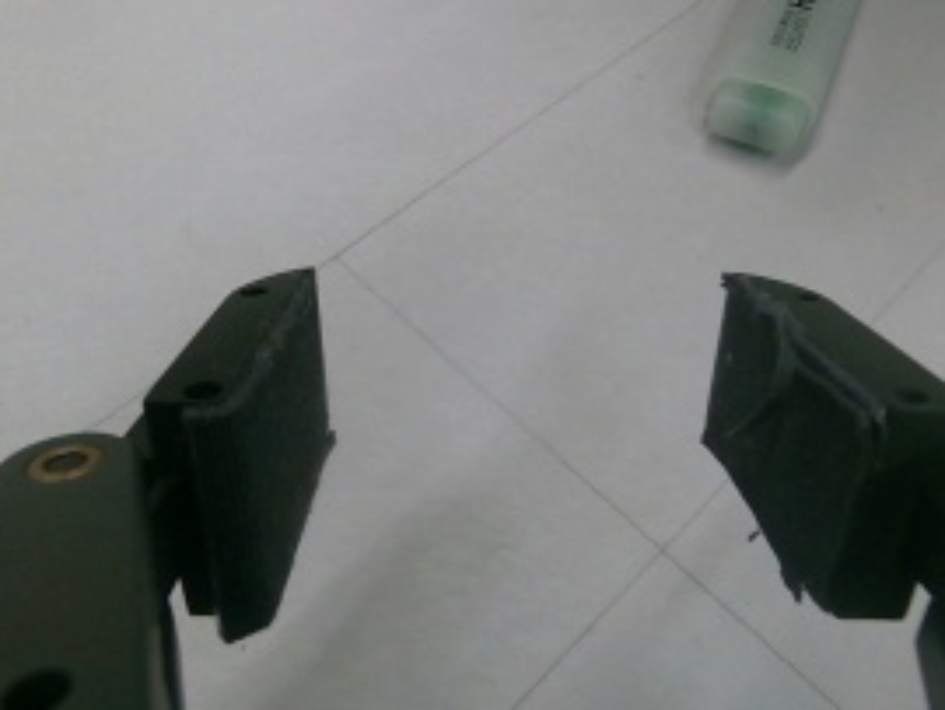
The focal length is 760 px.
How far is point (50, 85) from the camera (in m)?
0.195
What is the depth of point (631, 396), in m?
0.150
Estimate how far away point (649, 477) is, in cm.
14.1
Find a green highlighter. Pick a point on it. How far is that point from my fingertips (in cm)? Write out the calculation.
Where the fingertips would meet: pixel (502, 369), depth ~ 10.8 cm
Green highlighter: pixel (782, 64), depth ~ 17.4 cm
Ahead = object depth - fingertip depth = 17.4 - 10.8 = 6.6 cm
Right of the fingertips ~ 6.7 cm
Down from the fingertips ~ -7.3 cm
Straight-line distance = sqrt(ahead**2 + right**2 + down**2) = sqrt(6.6**2 + 6.7**2 + (-7.3)**2) = 11.9 cm
